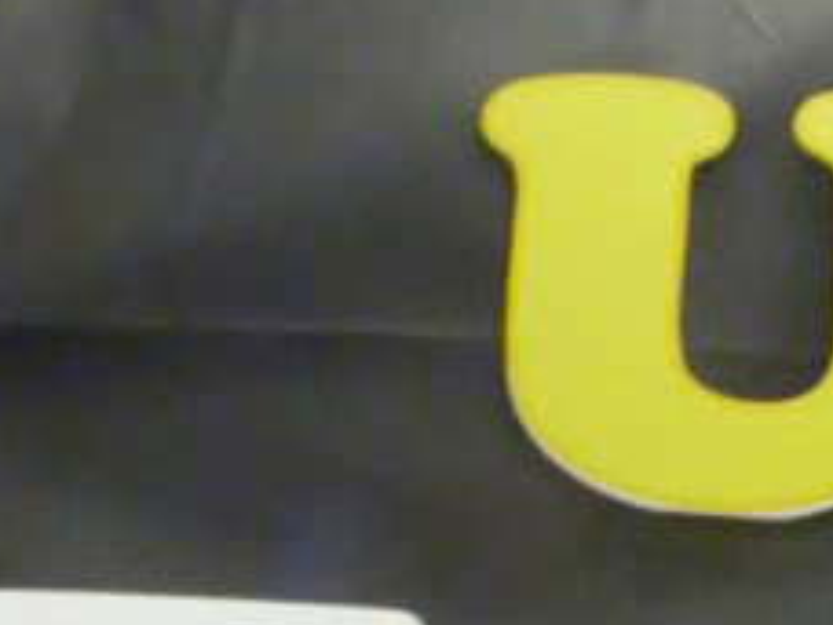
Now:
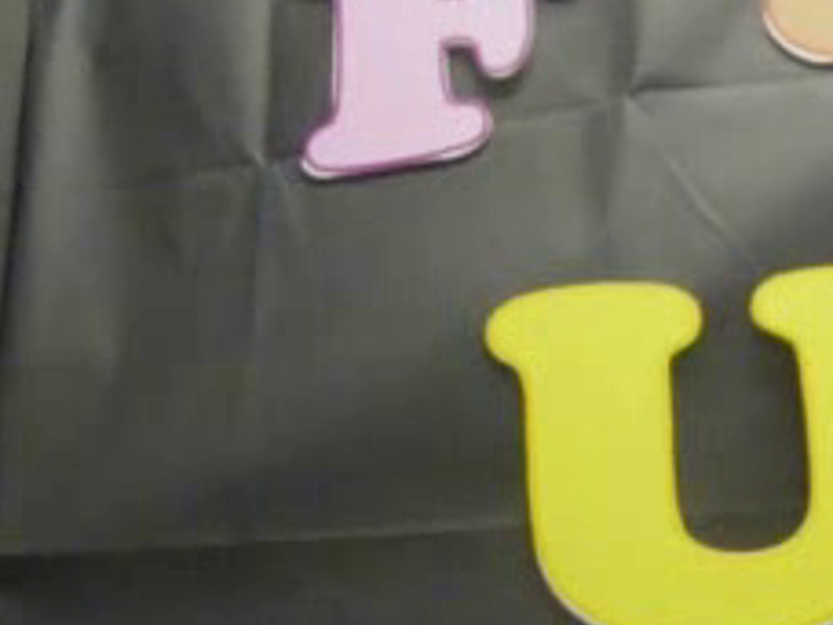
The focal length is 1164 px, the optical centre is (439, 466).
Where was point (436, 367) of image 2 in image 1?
[421, 151]
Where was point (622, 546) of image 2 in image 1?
[610, 376]
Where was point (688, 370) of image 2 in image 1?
[712, 185]
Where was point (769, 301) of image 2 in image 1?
[815, 119]
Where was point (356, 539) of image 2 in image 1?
[304, 334]
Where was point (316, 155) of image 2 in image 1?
out of view
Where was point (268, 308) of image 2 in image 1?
[241, 73]
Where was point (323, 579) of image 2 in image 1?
[256, 386]
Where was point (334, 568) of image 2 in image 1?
[270, 374]
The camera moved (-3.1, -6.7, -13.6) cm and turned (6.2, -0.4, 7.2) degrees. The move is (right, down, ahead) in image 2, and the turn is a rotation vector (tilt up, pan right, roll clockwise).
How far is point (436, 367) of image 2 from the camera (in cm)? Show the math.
Match in image 1: (421, 151)
Lens distortion: too large to triangulate
Depth ≈ 99.6 cm
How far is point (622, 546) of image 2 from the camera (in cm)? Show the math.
Match in image 1: (610, 376)
Lens distortion: too large to triangulate
Depth ≈ 91.0 cm
